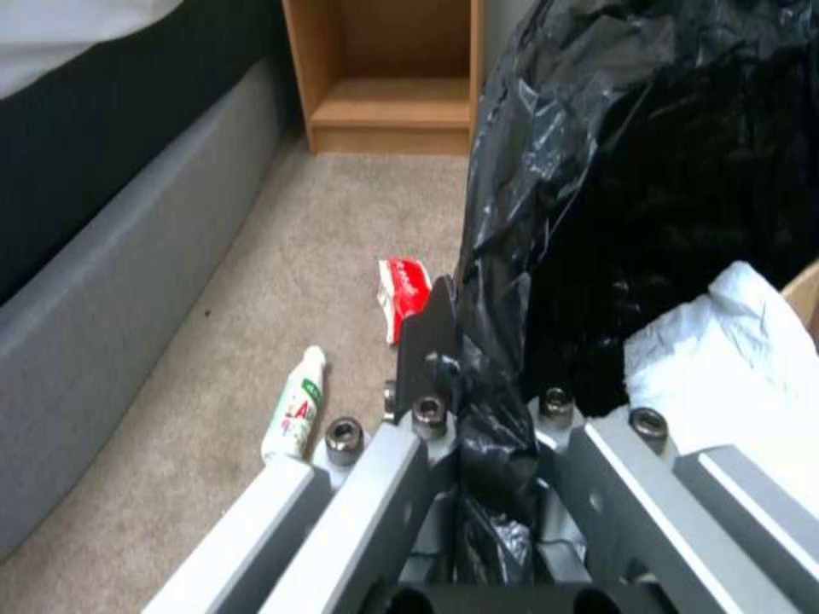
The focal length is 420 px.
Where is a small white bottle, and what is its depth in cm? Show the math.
Position in the image: (299, 402)
Opposite edges: (278, 400), (317, 413)
Size in pixels = √((317 − 278)² + (413 − 400)²) = 41 px
Actual size ≈ 4.9 cm
Depth = focal length × actual size / size in pixels = 420 × 4.9 / 41 = 50.2 cm
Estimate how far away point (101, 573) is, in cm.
44.7
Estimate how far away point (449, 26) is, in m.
1.04
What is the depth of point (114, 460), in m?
0.53
